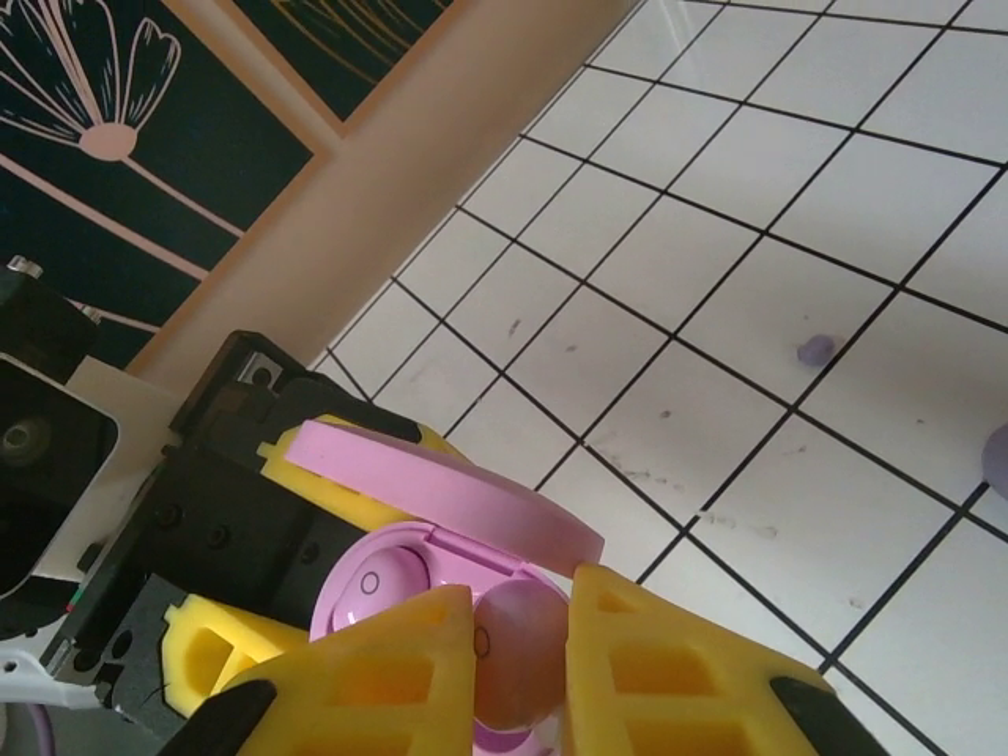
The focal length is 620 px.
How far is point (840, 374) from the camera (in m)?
0.37
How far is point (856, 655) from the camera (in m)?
0.31
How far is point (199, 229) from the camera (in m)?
0.59
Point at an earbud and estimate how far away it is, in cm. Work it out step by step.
Location: (389, 575)
Endpoints: (337, 600), (423, 561)
Apparent size = √((423 - 337)² + (600 - 561)²) = 94 px
Physical size ≈ 1.9 cm
Distance = focal length · physical size / apparent size = 620 · 1.9 / 94 = 12.5 cm
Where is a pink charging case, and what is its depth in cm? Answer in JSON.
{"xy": [489, 531], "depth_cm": 9.0}
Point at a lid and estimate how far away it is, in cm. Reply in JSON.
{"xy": [443, 489], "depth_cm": 9.1}
